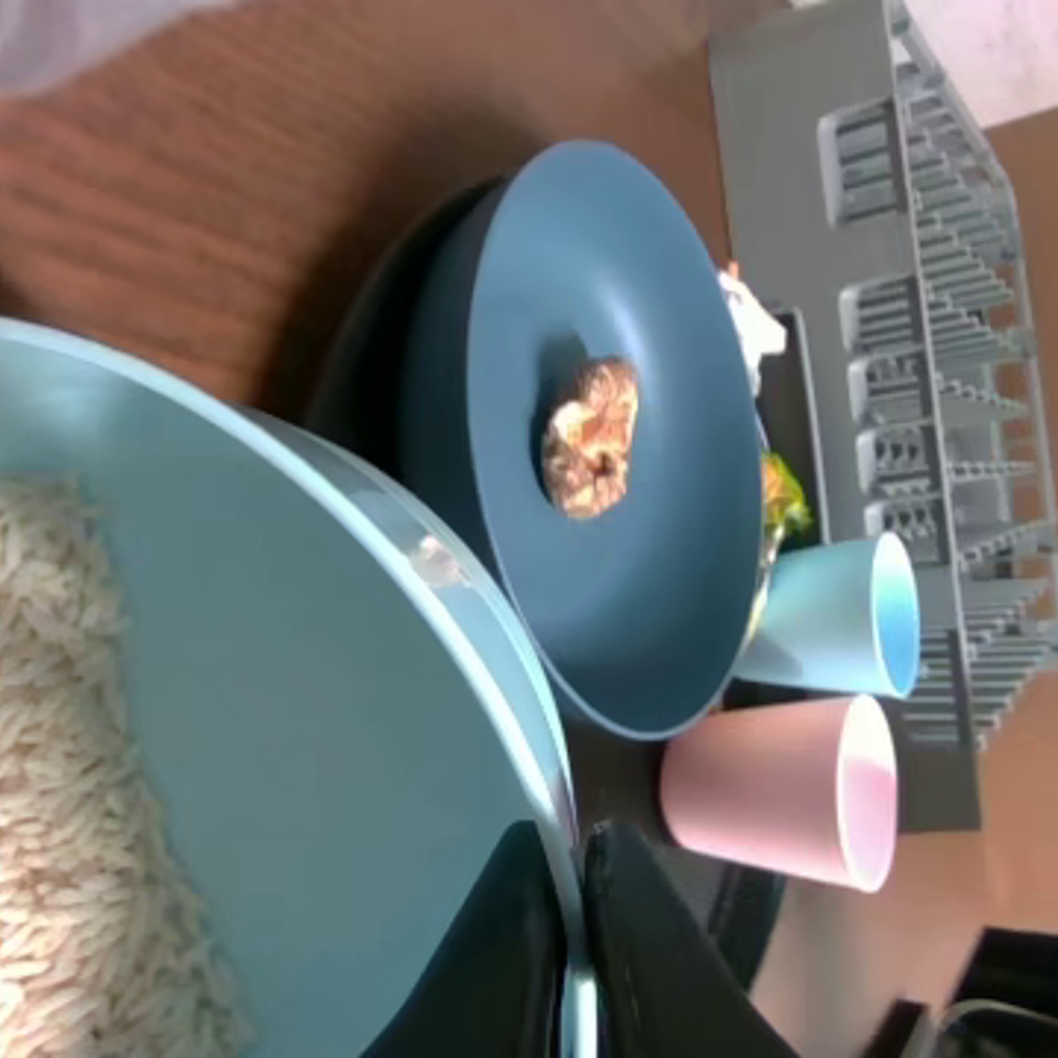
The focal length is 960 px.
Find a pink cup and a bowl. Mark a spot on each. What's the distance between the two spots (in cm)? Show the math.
Pink cup: pixel (780, 783), depth ~ 37.0 cm
Bowl: pixel (571, 280), depth ~ 36.7 cm
Offset in the image plane ~ 21.0 cm
Depth offset = 37.0 - 36.7 = 0.3 cm
Straight-line distance = sqrt(offset in the image plane**2 + depth offset**2) = sqrt(21.0**2 + 0.3**2) = 21.0 cm
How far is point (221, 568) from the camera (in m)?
0.131
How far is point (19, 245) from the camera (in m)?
0.206
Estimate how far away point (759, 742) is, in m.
0.385
